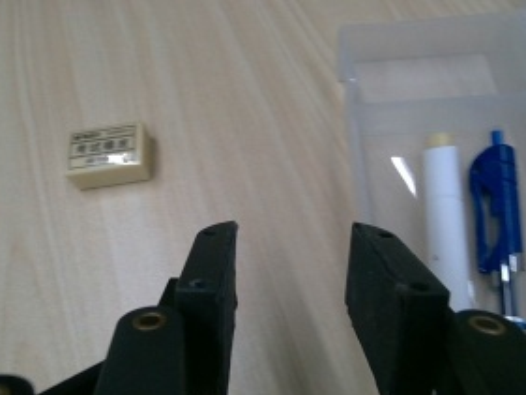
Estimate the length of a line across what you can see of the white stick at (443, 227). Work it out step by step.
True span ≈ 1.2 cm
Edges: (427, 229), (464, 225)
Apparent span = √((464 - 427)² + (229 - 225)²) = 37 px
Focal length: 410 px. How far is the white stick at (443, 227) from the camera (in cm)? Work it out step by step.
Depth = focal length × true span / apparent span = 410 × 1.2 / 37 = 13.3 cm
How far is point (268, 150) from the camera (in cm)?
17.3
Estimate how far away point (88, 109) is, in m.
0.19
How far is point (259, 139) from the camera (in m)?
0.18
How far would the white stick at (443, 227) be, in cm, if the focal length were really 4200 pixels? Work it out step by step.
Depth = focal length × true span / apparent span = 4200 × 1.2 / 37 = 136.2 cm
